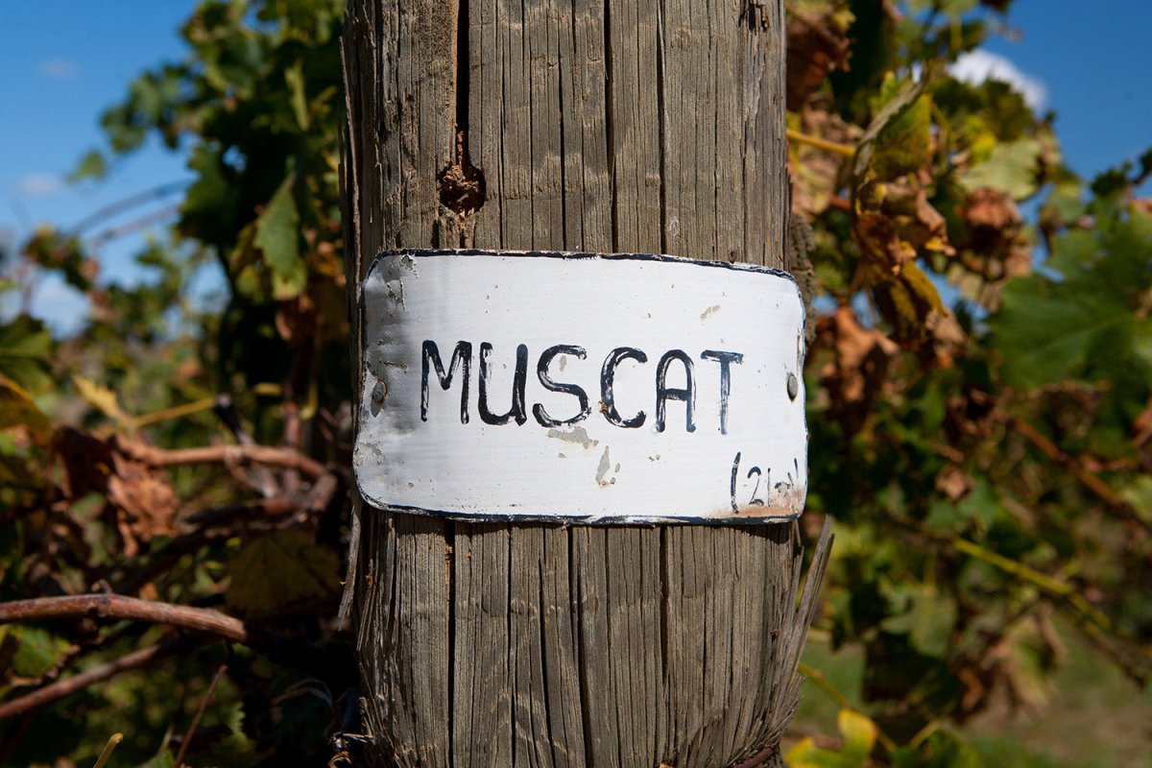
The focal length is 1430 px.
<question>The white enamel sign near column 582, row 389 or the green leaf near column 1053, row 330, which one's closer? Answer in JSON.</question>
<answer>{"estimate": "white enamel sign"}</answer>
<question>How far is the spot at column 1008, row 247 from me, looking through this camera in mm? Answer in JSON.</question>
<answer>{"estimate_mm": 711}</answer>
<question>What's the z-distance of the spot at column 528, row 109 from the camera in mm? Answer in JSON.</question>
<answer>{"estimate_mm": 443}</answer>
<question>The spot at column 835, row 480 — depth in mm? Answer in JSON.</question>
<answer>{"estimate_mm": 739}</answer>
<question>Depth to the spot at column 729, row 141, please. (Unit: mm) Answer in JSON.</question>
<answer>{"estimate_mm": 458}</answer>
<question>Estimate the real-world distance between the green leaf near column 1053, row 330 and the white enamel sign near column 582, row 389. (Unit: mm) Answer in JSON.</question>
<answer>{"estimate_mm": 328}</answer>
